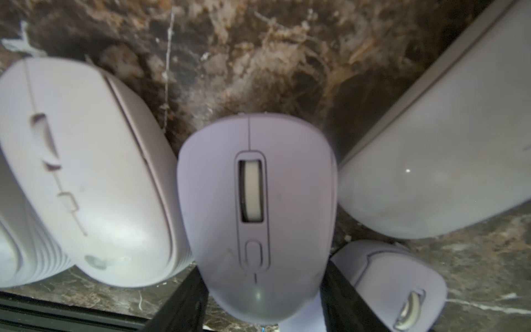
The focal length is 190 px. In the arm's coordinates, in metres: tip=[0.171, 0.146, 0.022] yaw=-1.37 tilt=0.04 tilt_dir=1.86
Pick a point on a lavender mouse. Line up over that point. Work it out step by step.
Lavender mouse: pixel (255, 207)
Going straight down, the gripper lands at: (265, 271)
Offset right in the image: about -0.004 m
Offset up in the image: about 0.048 m
Image right, in the arm's axes = (cos(yaw), sin(yaw)) = (cos(-1.37), sin(-1.37)) = (0.199, -0.980)
Image up, in the arm's axes = (-sin(yaw), cos(yaw)) = (0.980, 0.199)
Move = offset right * image right + offset up * image up = -0.004 * (0.199, -0.980) + 0.048 * (0.980, 0.199) = (0.046, 0.013) m
Goal = tip + move = (0.171, 0.146) + (0.046, 0.013) = (0.217, 0.159) m
Distance to move = sqrt(0.046^2 + 0.013^2) = 0.048 m
Lined up already (within 0.02 m)? 0.048 >= 0.02, so no
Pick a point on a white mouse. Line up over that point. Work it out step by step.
White mouse: pixel (85, 172)
Going straight down, the gripper lands at: (265, 271)
Offset right in the image: about -0.062 m
Offset up in the image: about 0.057 m
Image right, in the arm's axes = (cos(yaw), sin(yaw)) = (cos(-1.37), sin(-1.37)) = (0.199, -0.980)
Image up, in the arm's axes = (-sin(yaw), cos(yaw)) = (0.980, 0.199)
Move = offset right * image right + offset up * image up = -0.062 * (0.199, -0.980) + 0.057 * (0.980, 0.199) = (0.044, 0.072) m
Goal = tip + move = (0.171, 0.146) + (0.044, 0.072) = (0.215, 0.218) m
Distance to move = sqrt(0.044^2 + 0.072^2) = 0.084 m
Lined up already (within 0.02 m)? 0.084 >= 0.02, so no
